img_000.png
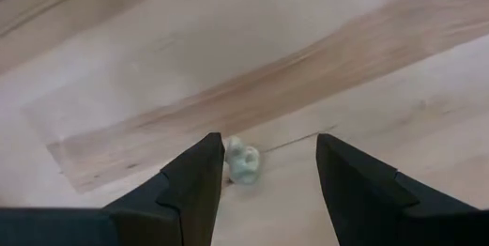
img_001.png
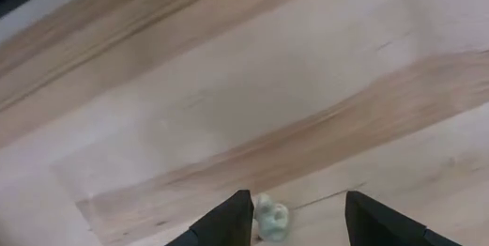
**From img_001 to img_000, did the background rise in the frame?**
yes

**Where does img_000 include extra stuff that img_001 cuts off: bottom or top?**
bottom

